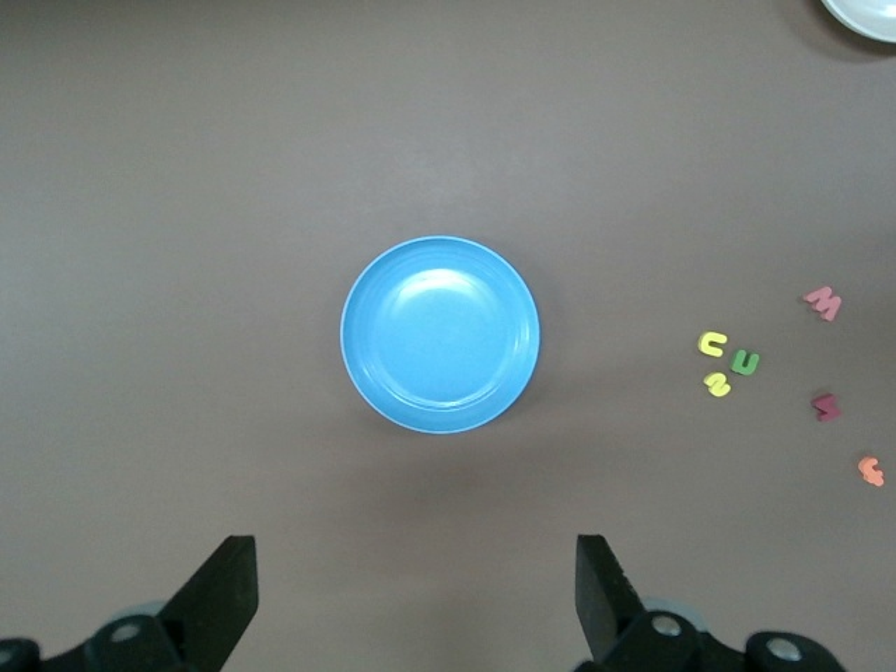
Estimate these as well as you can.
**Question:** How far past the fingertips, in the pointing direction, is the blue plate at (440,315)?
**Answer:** 0.400 meters from the fingertips.

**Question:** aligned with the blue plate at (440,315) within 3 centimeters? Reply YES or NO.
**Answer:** NO.

